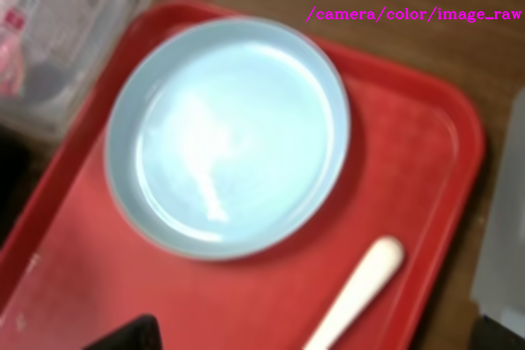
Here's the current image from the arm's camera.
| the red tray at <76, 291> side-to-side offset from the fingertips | Left 183 mm |
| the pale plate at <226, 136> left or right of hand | Left |
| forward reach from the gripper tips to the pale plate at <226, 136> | 211 mm |
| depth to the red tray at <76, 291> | 284 mm |
